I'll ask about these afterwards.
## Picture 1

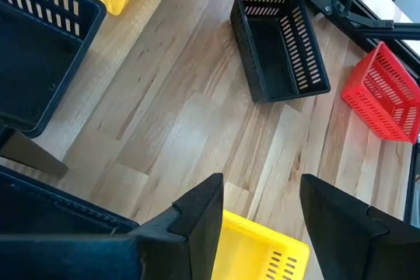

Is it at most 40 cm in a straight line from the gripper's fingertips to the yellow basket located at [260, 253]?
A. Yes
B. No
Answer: A
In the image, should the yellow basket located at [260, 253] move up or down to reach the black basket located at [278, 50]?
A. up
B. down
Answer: A
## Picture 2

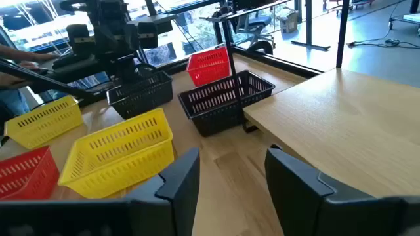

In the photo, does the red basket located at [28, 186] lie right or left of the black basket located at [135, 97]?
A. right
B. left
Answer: B
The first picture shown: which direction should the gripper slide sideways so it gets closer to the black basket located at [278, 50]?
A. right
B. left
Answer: A
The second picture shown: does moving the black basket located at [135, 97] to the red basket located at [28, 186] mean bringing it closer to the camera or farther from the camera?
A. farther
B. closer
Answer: B
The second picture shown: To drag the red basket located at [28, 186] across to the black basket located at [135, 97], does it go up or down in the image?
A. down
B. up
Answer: B
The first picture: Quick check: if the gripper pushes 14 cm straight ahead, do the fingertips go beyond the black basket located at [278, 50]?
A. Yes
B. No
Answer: B
